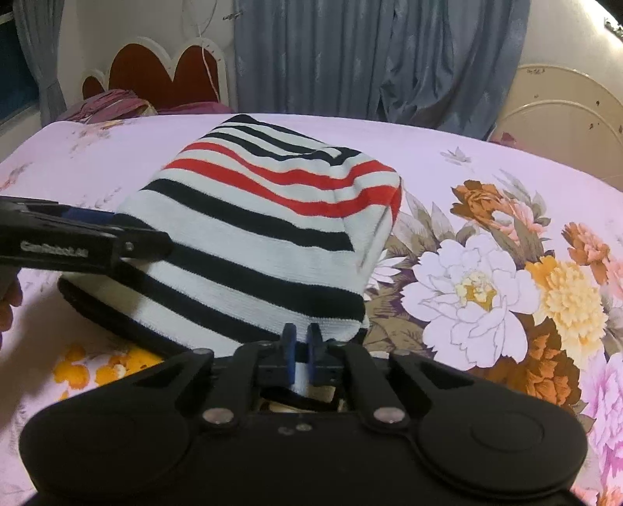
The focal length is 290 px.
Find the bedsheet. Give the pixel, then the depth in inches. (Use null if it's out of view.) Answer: x=486, y=187, 12.3 in
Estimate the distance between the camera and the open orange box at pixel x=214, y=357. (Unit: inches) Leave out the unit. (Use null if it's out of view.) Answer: null
